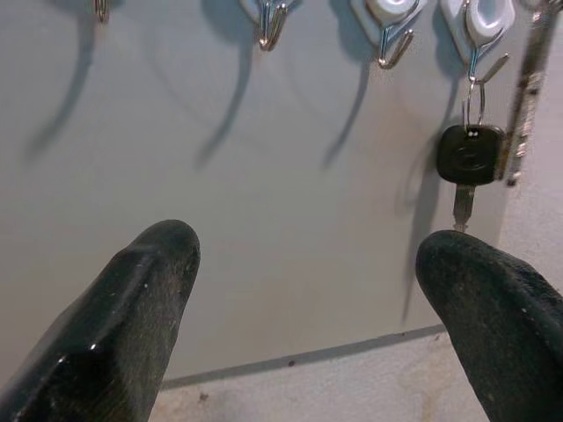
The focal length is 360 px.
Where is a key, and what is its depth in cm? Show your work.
Position in the image: (468, 153)
Endpoints: (453, 215), (475, 124)
Span in the image = sqrt((475 - 453)^2 + (215 - 124)^2) = 94 px
Real span: about 5.3 cm
Distance from the camera = focal length * real span / span in the image = 360 * 5.3 / 94 = 20.3 cm
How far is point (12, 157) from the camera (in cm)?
12.3
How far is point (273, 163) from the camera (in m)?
0.16
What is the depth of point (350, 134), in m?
0.17
